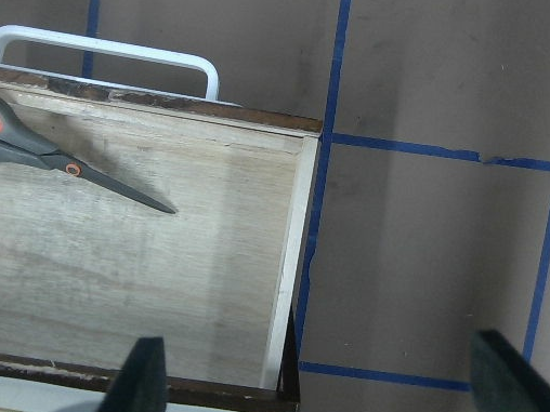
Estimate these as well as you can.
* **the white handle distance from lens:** 0.355 m
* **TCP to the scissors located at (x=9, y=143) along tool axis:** 0.203 m
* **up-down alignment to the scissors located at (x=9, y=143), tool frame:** up by 0.052 m
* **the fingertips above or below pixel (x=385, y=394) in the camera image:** above
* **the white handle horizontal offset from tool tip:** left by 0.209 m
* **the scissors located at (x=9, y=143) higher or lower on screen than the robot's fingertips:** higher
